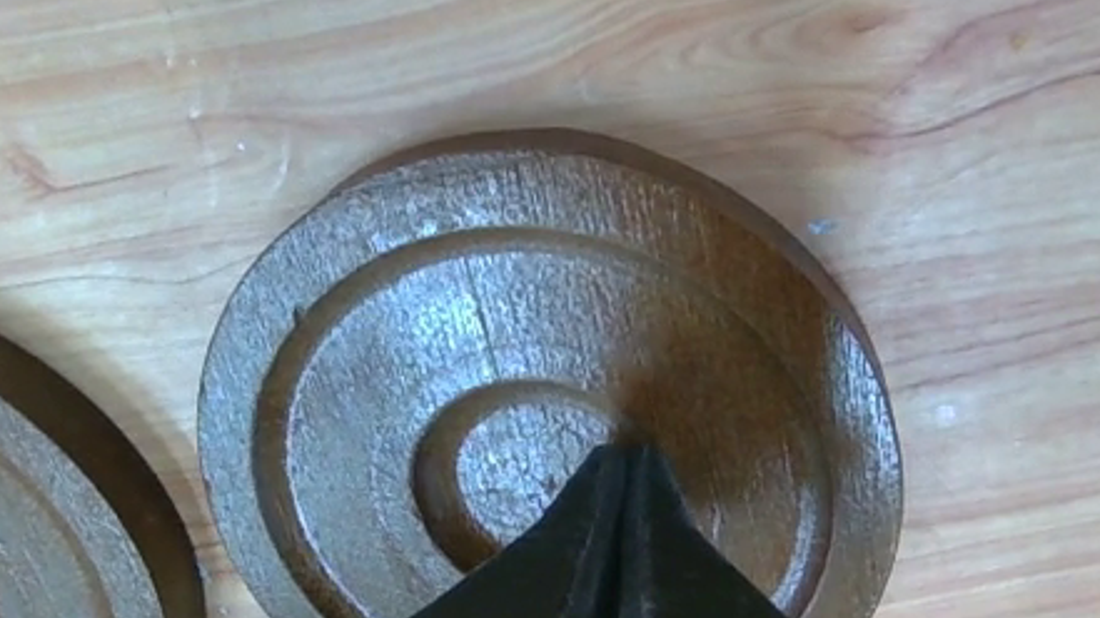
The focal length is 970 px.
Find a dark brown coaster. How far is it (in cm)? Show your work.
Location: (495, 305)
Edge pixels: (206, 375), (882, 385)
Size in pixels = sqrt((882 - 206)^2 + (385 - 375)^2) = 676 px
Actual size ≈ 9.9 cm
Distance = focal length * actual size / size in pixels = 970 * 9.9 / 676 = 14.2 cm
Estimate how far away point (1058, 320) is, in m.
0.140
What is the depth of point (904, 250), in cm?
13.8
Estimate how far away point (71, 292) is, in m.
0.154
